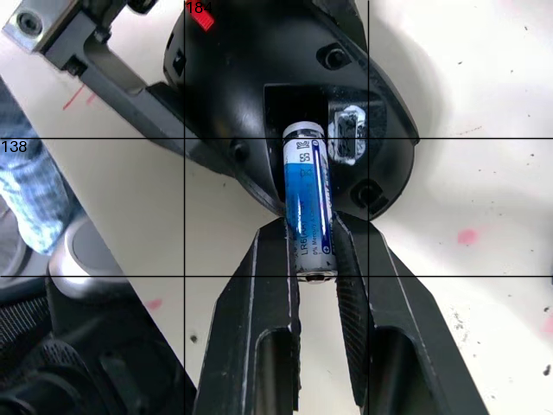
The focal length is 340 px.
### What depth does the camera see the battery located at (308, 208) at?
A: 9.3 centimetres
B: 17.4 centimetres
A

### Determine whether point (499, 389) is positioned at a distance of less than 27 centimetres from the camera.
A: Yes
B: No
A

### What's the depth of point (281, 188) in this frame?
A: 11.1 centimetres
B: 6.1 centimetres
A

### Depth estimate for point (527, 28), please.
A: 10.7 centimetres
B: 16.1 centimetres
A

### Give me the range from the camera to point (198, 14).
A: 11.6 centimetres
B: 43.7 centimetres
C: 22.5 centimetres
A

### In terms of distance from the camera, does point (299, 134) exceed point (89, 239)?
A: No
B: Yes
A

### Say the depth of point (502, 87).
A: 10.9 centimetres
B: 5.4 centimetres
A

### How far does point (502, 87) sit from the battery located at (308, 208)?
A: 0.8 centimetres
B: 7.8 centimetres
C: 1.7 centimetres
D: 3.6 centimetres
B

